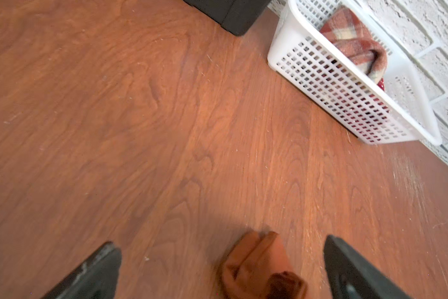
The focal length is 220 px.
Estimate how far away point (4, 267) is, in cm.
14.0
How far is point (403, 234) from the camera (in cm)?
38.1
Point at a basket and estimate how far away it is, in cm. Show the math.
Pixel: (390, 116)
Endpoints: (284, 6), (424, 139)
Apparent size = √((424 - 284)² + (139 - 6)²) = 193 px
True size ≈ 30.7 cm
Distance = focal length × true size / apparent size = 220 × 30.7 / 193 = 35.0 cm
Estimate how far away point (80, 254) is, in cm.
16.1
